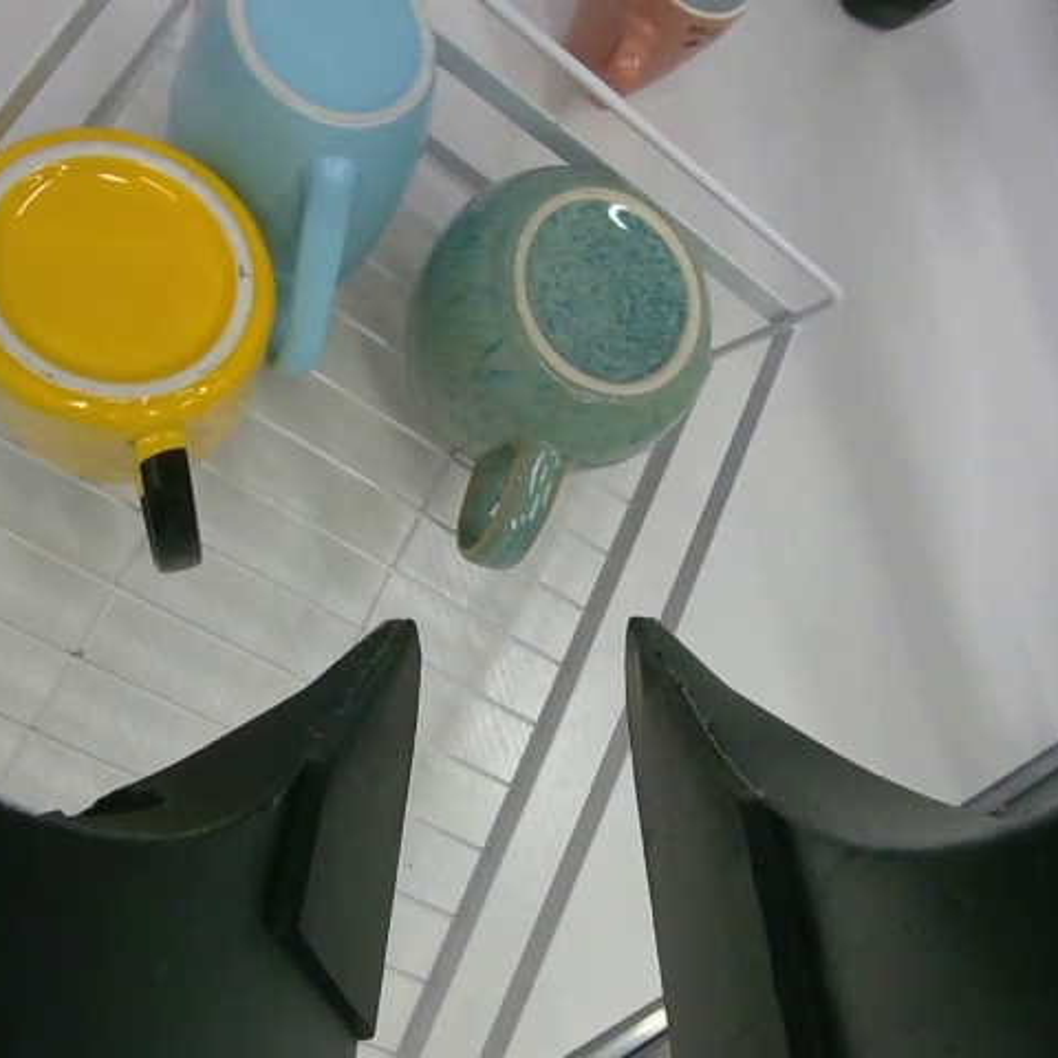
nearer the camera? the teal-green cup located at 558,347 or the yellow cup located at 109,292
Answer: yellow cup
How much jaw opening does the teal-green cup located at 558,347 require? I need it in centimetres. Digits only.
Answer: 10.8
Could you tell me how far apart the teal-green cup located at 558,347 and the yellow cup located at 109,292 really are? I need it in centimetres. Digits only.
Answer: 13.0
